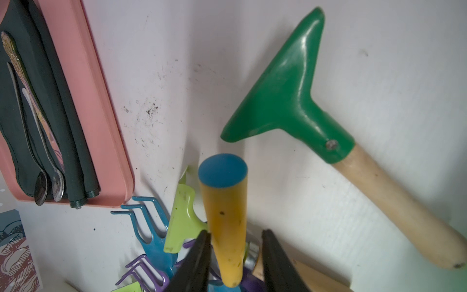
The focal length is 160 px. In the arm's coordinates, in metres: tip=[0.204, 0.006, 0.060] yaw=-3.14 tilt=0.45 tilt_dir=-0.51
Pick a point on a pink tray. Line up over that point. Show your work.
Pink tray: at (62, 12)
Where the gripper would land: (235, 237)
Error right in the picture ≈ -0.223 m
Error up in the picture ≈ 0.155 m
Picture right, in the arm's axes = (cos(yaw), sin(yaw)) = (cos(-3.14), sin(-3.14)) = (-1.000, -0.002)
Picture up, in the arm's axes = (-sin(yaw), cos(yaw)) = (0.002, -1.000)
Move = error right * picture right + error up * picture up = -0.223 * (-1.000, -0.002) + 0.155 * (0.002, -1.000) = (0.223, -0.155) m
New position = tip + move = (0.204, 0.006) + (0.223, -0.155) = (0.427, -0.149) m
Distance to move = sqrt(0.223^2 + (-0.155)^2) = 0.272 m
Already lined up (within 0.02 m)? 0.272 >= 0.02, so no
